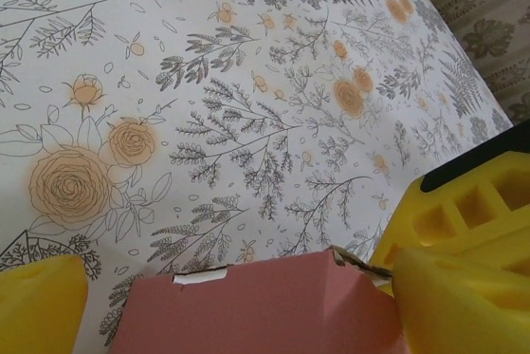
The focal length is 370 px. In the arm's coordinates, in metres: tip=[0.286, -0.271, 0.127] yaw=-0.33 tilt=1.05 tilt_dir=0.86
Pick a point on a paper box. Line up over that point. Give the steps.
Paper box: at (297, 307)
Spot straight below the gripper: (112, 298)
Error right in the image ≈ 0.011 m
Error up in the image ≈ -0.009 m
Image right, in the arm's axes = (cos(yaw), sin(yaw)) = (cos(-0.33), sin(-0.33)) = (0.946, -0.324)
Image up, in the arm's axes = (-sin(yaw), cos(yaw)) = (0.324, 0.946)
Move = error right * image right + error up * image up = 0.011 * (0.946, -0.324) + (-0.009) * (0.324, 0.946) = (0.007, -0.012) m
New position = tip + move = (0.286, -0.271) + (0.007, -0.012) = (0.293, -0.283) m
Distance to move = sqrt(0.007^2 + (-0.012)^2) = 0.014 m
Lined up to begin with (within 0.02 m)? 0.014 < 0.02, so yes
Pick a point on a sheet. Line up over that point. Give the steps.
Sheet: at (185, 87)
Spot straight below the gripper: (112, 298)
Error right in the image ≈ 0.030 m
Error up in the image ≈ 0.131 m
Image right, in the arm's axes = (cos(yaw), sin(yaw)) = (cos(-0.33), sin(-0.33)) = (0.946, -0.324)
Image up, in the arm's axes = (-sin(yaw), cos(yaw)) = (0.324, 0.946)
Move = error right * image right + error up * image up = 0.030 * (0.946, -0.324) + 0.131 * (0.324, 0.946) = (0.071, 0.114) m
New position = tip + move = (0.286, -0.271) + (0.071, 0.114) = (0.357, -0.157) m
Distance to move = sqrt(0.071^2 + 0.114^2) = 0.134 m
Lined up to begin with (within 0.02 m)? 0.134 >= 0.02, so no
